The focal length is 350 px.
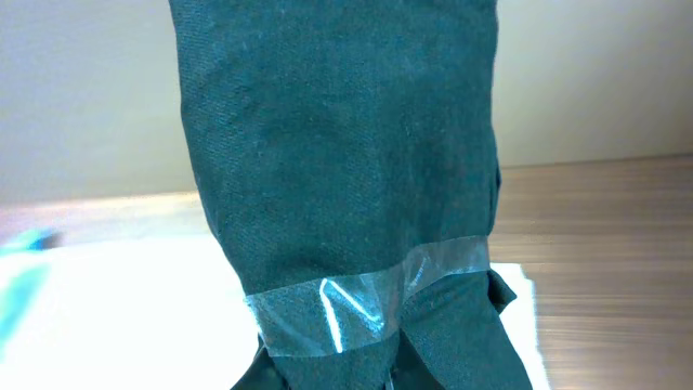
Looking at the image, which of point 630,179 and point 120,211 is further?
point 120,211

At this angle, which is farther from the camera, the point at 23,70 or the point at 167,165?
the point at 167,165

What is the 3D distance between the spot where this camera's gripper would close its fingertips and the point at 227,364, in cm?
41.5

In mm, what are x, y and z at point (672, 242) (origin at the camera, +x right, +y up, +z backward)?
(443, -65, -468)

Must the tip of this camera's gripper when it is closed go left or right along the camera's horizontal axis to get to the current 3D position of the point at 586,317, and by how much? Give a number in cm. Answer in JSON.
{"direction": "right", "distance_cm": 29.4}

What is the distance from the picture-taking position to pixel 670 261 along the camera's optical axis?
0.452 m

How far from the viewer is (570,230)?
49.7 cm

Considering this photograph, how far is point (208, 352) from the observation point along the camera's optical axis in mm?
451

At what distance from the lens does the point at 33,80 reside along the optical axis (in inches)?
17.92

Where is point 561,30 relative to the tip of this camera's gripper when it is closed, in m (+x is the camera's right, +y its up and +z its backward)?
(0.245, 0.218, -0.296)

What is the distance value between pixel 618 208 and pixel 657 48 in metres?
0.221

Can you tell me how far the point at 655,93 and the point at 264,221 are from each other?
1.931 feet

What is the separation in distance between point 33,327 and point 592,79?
2.753 feet

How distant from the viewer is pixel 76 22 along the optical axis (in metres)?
0.390

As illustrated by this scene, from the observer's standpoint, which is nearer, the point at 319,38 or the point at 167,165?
the point at 319,38

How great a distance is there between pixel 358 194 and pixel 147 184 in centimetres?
65.4

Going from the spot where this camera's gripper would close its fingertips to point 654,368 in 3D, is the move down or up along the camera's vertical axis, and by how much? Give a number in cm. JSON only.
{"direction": "down", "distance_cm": 15.6}

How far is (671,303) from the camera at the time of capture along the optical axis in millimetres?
419

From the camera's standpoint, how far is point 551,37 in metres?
0.397

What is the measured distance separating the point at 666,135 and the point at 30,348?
965 millimetres

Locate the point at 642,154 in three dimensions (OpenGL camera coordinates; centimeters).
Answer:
(47.7, 6.3, -55.4)

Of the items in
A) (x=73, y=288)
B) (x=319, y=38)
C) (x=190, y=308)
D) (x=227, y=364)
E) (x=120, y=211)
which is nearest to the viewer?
(x=319, y=38)

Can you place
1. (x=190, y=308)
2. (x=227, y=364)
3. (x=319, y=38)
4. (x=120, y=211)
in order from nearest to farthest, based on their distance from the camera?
(x=319, y=38) → (x=227, y=364) → (x=190, y=308) → (x=120, y=211)

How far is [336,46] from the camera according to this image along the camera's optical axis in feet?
0.273

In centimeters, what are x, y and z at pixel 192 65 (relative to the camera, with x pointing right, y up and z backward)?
(-3.4, 2.9, -7.8)

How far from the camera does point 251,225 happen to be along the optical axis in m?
0.078

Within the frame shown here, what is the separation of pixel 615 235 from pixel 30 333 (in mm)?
838
